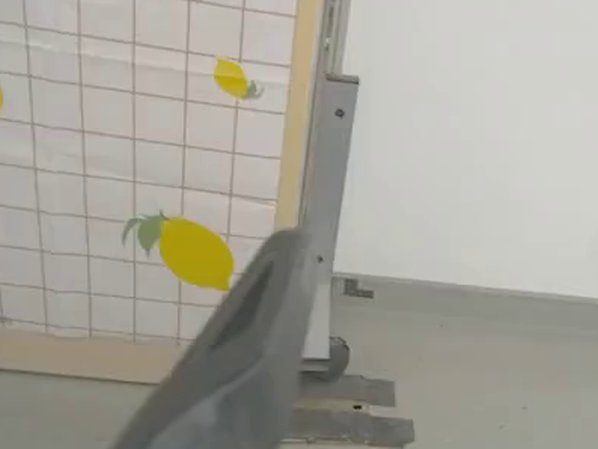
Is the point at <172, 305> less than 400 mm away from where the picture was taken?
[A] No
[B] Yes
A
Check which of the point at <136, 329> and the point at <476, 285> is farther from the camera.
[A] the point at <476, 285>
[B] the point at <136, 329>
A
Guess how far the point at <482, 201> is from the lens.
[A] 978 mm
[B] 1583 mm
A
Depth reading at the point at <570, 333>?
[A] 2243 mm
[B] 1085 mm
B
depth of the point at <404, 177>
[A] 971 mm
[B] 2076 mm
A
Give the depth of the point at <23, 285> relative to the camera.
[A] 580 mm
[B] 378 mm
[C] 246 mm
[D] 890 mm
D
Can you measure the point at <476, 285> to the point at <172, 305>?
[A] 423 mm
[B] 211 mm
A
